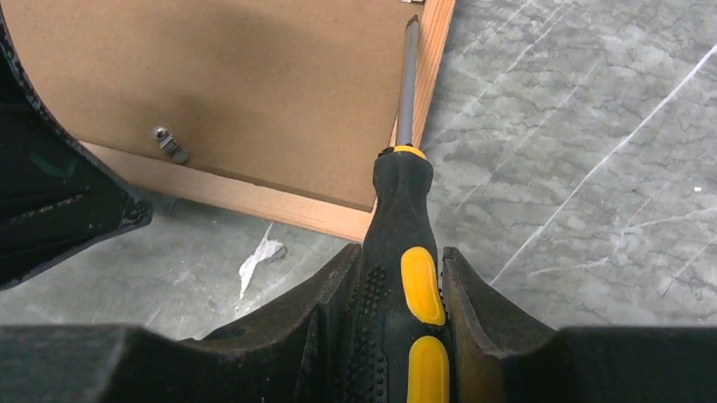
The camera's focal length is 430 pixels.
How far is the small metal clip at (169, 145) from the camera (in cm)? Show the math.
Physical size ≈ 2.3 cm
Edge pixels: (154, 128), (184, 161)
Apparent size = √((184 - 154)² + (161 - 128)²) = 45 px
Distance from the camera = focal length · physical size / apparent size = 430 · 2.3 / 45 = 22.0 cm
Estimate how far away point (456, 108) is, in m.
0.232
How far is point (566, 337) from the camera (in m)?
0.038
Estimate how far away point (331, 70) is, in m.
0.219
